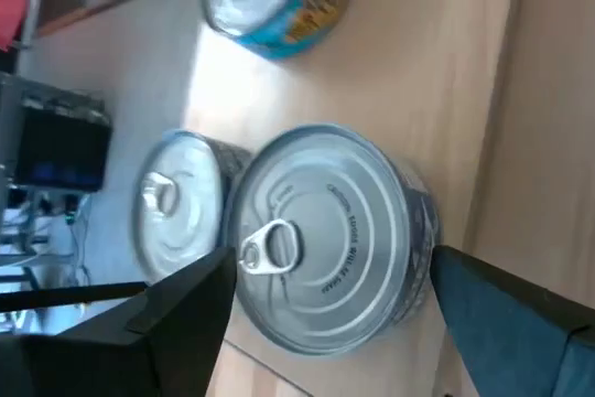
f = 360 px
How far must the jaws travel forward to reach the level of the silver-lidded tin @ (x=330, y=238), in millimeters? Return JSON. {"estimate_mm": 18}
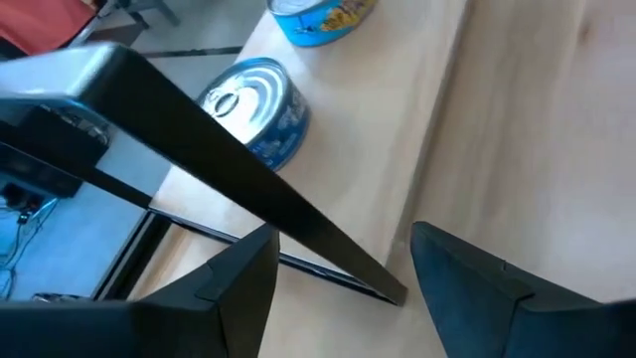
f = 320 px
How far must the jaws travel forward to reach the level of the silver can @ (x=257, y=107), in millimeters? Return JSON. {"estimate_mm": 111}
